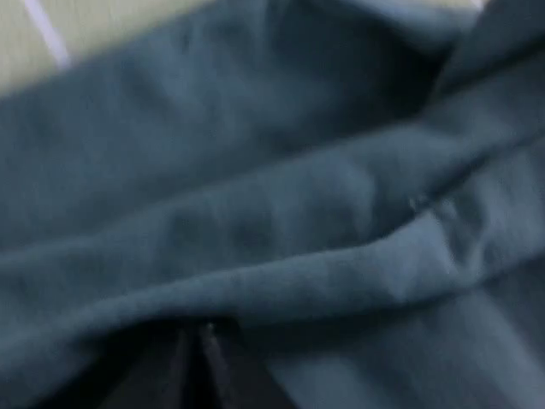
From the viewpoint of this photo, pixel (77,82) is 14.8 cm away.
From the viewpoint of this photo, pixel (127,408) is 8.7 cm away.
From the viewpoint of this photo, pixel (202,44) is 16.3 cm away.
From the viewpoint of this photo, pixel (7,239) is 13.3 cm away.
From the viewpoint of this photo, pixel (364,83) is 17.6 cm away.
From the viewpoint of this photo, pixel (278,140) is 16.2 cm away.
